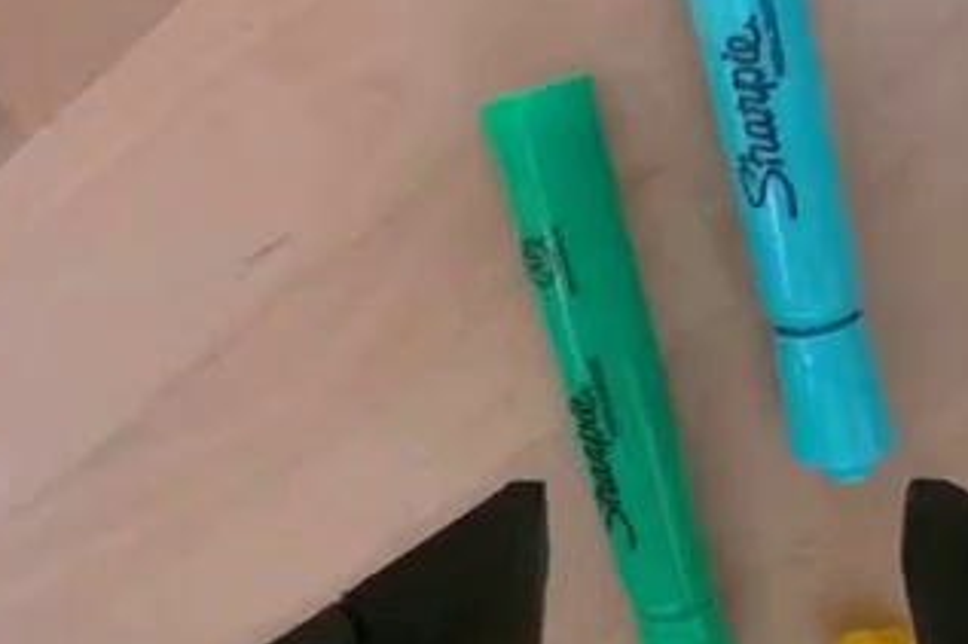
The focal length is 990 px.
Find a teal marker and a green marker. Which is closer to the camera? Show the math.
Teal marker: pixel (764, 129), depth ≈ 15.2 cm
Green marker: pixel (612, 480), depth ≈ 17.6 cm
Compare the depths: 15.2 < 17.6
Closer to the camera: teal marker
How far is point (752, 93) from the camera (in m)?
0.15
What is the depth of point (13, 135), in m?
0.17
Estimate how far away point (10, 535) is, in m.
0.19
